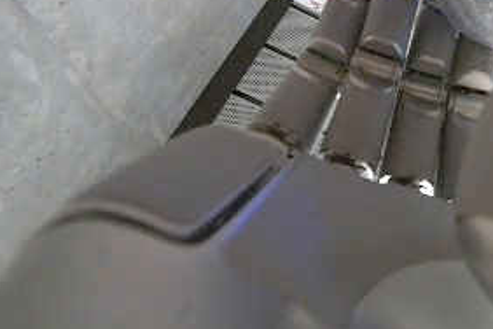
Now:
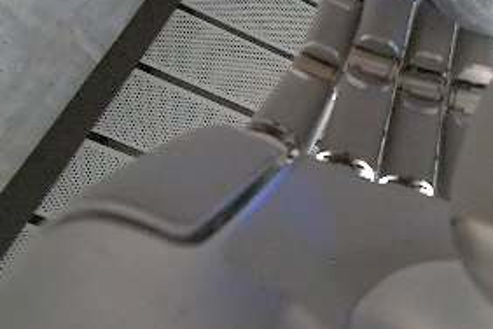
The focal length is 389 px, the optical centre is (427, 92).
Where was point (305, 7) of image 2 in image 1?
hidden
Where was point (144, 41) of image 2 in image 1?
[203, 125]
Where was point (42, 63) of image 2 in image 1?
[123, 152]
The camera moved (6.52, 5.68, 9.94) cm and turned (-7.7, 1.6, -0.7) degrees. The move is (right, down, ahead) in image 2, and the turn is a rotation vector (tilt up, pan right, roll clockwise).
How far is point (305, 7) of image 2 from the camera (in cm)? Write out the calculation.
In image 1: hidden, so can't triangulate
Depth ≈ 128.6 cm
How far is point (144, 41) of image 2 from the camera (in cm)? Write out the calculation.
In image 1: (203, 125)
Lens distortion: small
Corrected for the turn = (203, 125) rotated by (7.7, -1.6, 0.7) degrees = (189, 70)
Parallax in x = 189 - 144 = 45 px
Pixels from centre = 189 - 427 = -238 px
Depth = (focal length × move right - pixels from centre × move ahead) / parallax = (389 × 6.52 - (-238) × 9.94) / 45 = (2536.28 - (-2365.72)) / 45 = 4902 / 45 = 108.9 cm
